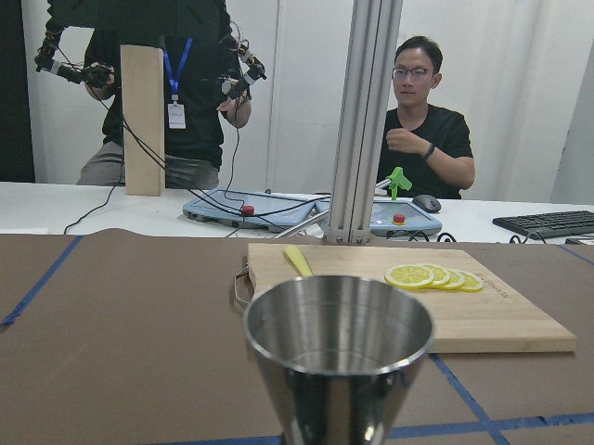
Tell me the distance from the viewpoint to the spot at (490, 149). Give it in m. Just the number.
2.54
Quick check: how far is the spot at (518, 413) from the spot at (482, 53)? Give it in m. Just the number.
2.64
Please estimate how far the spot at (490, 149) lies from the spot at (561, 104). Give it in m. Just the number.
0.46
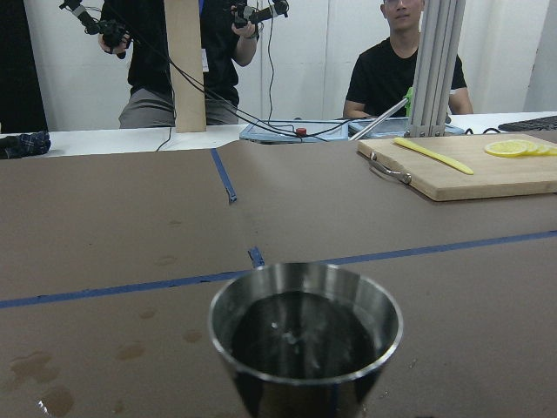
Tell me the distance from the viewpoint to the spot at (319, 159). Give it in m. Just the number.
0.64
Quick check: how far is the spot at (406, 160) from the spot at (404, 183)? Give it in m. Just the number.
0.05
Please estimate how far the spot at (319, 159) lies from the spot at (168, 43). Give it in m. Just the number.
0.75
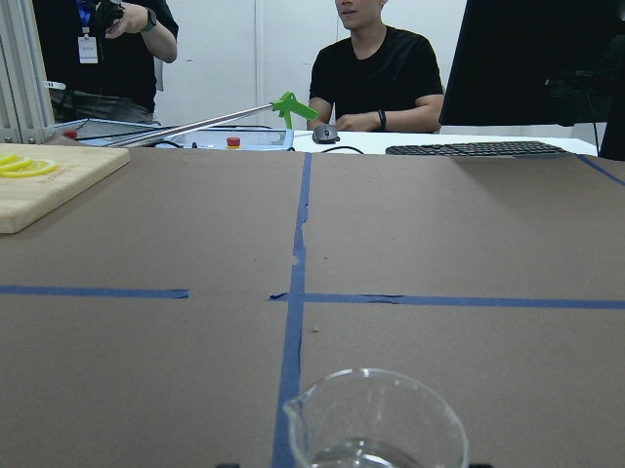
Tell me the distance from the viewpoint to the spot at (112, 243). Give it in m. Just the number.
0.37
Quick check: how far is the spot at (263, 140) from the spot at (277, 137)? Give it in m. Just the number.
0.05
Please estimate how far the spot at (465, 208) lies from the spot at (554, 436). Give it in m. Just the number.
0.30
